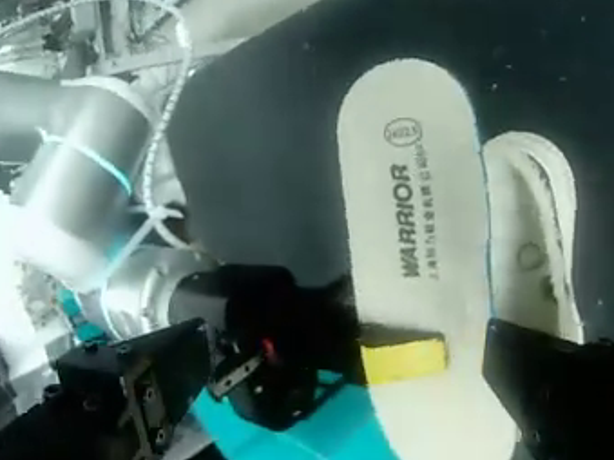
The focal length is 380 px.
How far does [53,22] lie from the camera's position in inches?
95.64

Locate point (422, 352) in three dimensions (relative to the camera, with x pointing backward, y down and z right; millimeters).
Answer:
(-169, 59, 53)

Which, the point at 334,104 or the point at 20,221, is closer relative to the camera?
the point at 20,221

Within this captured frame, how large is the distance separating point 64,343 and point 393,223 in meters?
2.026

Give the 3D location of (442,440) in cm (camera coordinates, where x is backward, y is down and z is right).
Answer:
(-18.4, 12.2, 7.3)

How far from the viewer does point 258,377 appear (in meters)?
0.220

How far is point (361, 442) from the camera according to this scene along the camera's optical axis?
342mm

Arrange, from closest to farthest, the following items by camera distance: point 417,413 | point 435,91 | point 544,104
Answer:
point 435,91 < point 417,413 < point 544,104

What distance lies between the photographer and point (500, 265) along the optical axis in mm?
271

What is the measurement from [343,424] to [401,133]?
0.993 feet

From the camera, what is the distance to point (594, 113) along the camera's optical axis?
187 millimetres

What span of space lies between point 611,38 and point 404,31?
15.6 centimetres

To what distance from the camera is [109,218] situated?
11.32 inches

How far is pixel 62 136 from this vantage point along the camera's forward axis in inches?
10.17

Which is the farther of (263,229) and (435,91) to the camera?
(263,229)

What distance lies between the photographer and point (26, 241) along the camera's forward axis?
9.69 inches

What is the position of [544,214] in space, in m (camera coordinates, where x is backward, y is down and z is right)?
(-0.196, -0.006, 0.140)

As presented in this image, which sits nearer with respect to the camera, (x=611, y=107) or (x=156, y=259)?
(x=611, y=107)

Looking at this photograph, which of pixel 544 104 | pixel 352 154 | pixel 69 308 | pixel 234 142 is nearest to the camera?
pixel 352 154

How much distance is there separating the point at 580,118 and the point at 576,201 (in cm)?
6.0

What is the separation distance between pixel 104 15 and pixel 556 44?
10.102ft

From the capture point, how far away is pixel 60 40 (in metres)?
2.445

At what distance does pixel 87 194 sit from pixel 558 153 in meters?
0.346
